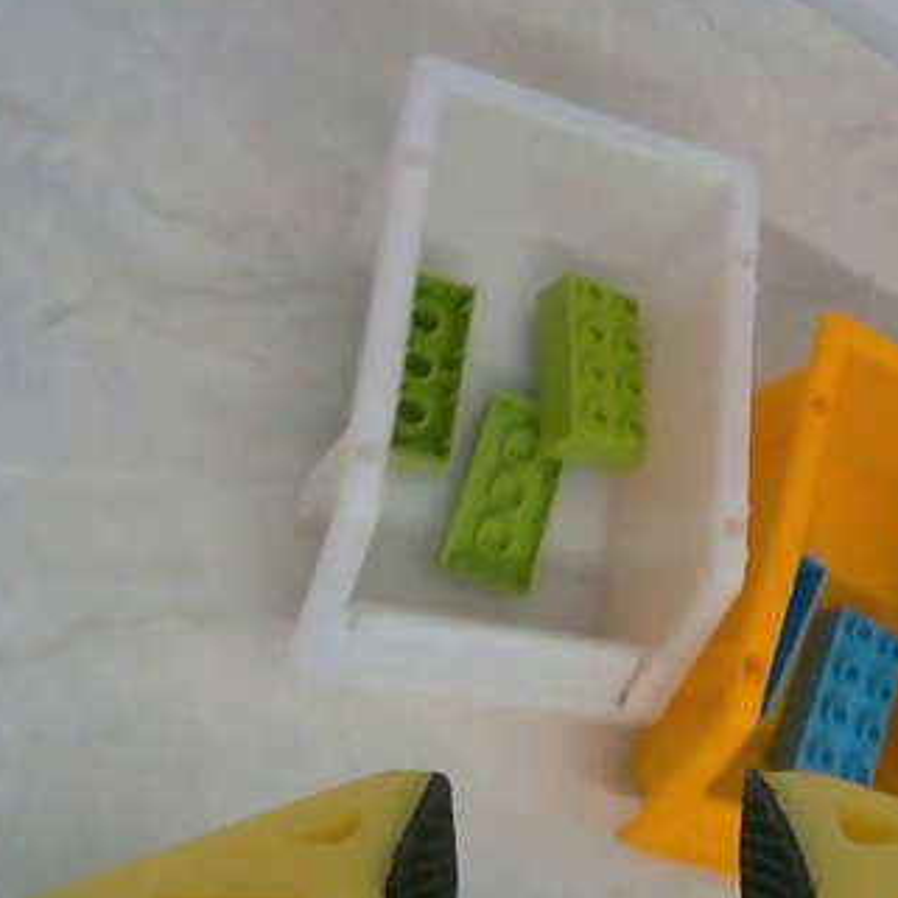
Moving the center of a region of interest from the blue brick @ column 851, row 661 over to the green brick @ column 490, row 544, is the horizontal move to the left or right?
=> left
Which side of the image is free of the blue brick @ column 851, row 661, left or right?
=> left
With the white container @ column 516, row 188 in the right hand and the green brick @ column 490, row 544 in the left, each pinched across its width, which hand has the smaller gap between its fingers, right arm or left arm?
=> left arm
